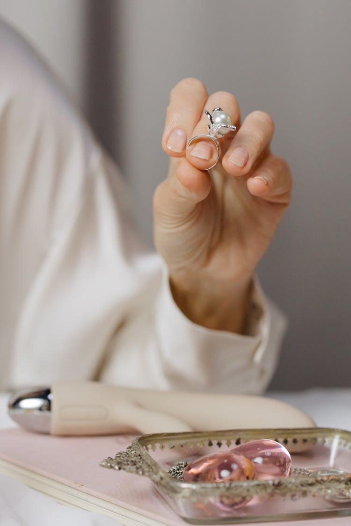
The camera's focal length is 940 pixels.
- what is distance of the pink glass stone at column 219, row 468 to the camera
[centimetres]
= 43.9
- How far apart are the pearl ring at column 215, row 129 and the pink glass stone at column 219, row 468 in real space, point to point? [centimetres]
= 19.9
